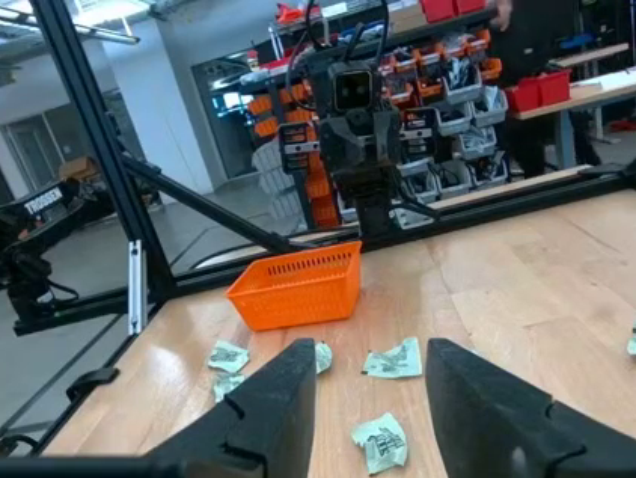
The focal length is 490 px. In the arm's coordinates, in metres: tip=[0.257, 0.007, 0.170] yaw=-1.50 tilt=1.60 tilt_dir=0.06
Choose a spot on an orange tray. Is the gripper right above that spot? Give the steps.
Orange tray: pixel (294, 288)
Going straight down, the gripper lands: below the picture
Offset right in the picture ≈ -0.076 m
Offset up in the picture ≈ 0.408 m
Picture right, in the arm's axes = (cos(yaw), sin(yaw)) = (cos(-1.50), sin(-1.50)) = (0.071, -0.997)
Picture up, in the arm's axes = (-sin(yaw), cos(yaw)) = (0.997, 0.071)
Move = offset right · picture right + offset up · picture up = -0.076 · (0.071, -0.997) + 0.408 · (0.997, 0.071) = (0.401, 0.105) m
Goal = tip + move = (0.257, 0.007) + (0.401, 0.105) = (0.658, 0.112) m
Distance to move = √(0.401² + 0.105²) = 0.415 m
Lined up (within 0.02 m)? 0.415 ≥ 0.02, so no
